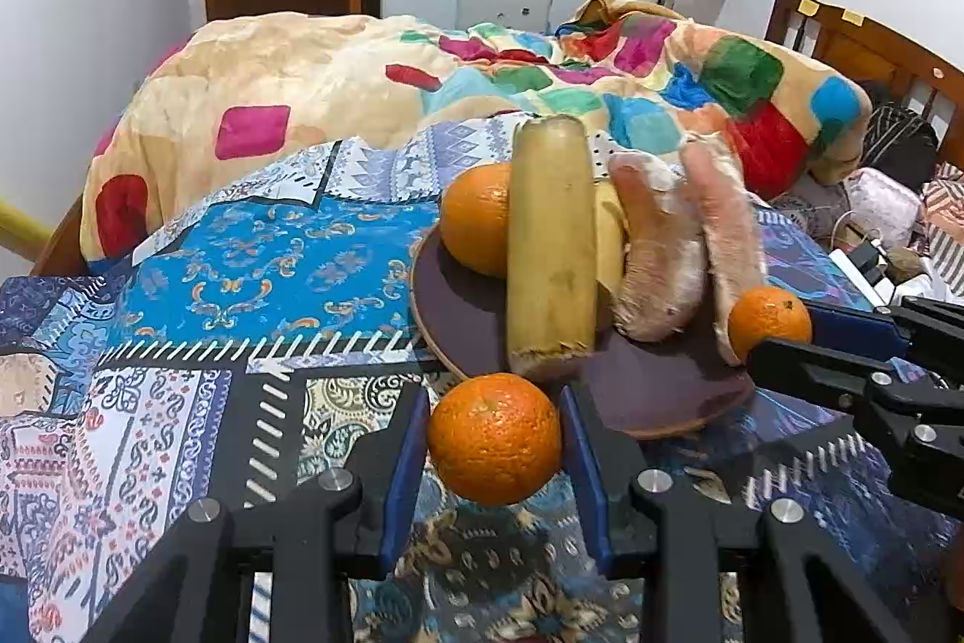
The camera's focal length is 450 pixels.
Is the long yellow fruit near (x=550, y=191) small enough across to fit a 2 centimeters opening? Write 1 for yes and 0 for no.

0

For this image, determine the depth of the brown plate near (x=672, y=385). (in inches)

It's 8 inches away.

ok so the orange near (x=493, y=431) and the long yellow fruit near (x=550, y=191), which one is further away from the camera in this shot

The long yellow fruit, I'd say.

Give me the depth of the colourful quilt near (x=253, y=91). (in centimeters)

The colourful quilt near (x=253, y=91) sits about 48 centimeters away.

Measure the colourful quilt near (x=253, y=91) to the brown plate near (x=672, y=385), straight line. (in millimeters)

Around 571 millimeters.

